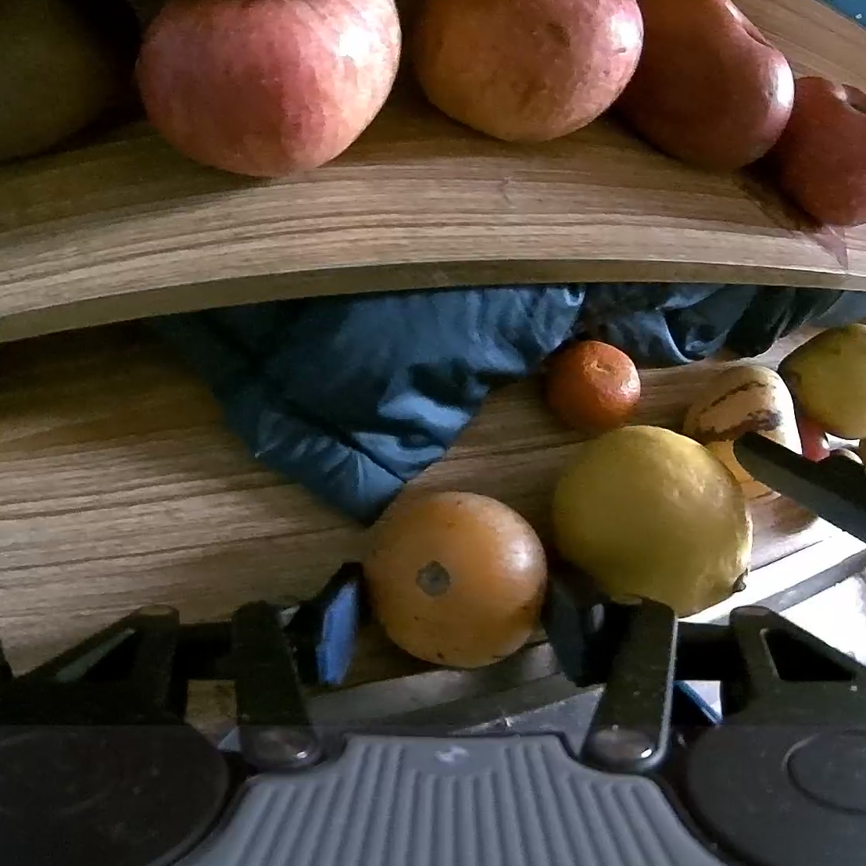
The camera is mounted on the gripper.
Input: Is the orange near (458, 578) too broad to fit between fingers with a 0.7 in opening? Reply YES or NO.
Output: YES
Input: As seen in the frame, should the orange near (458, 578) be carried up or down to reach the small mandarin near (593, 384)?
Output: up
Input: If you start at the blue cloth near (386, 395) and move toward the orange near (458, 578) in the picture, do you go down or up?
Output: down
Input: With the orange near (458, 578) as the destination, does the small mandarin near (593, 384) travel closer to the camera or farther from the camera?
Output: closer
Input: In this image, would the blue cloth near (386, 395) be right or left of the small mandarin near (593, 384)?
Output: left
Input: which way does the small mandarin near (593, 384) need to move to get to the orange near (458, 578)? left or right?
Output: left
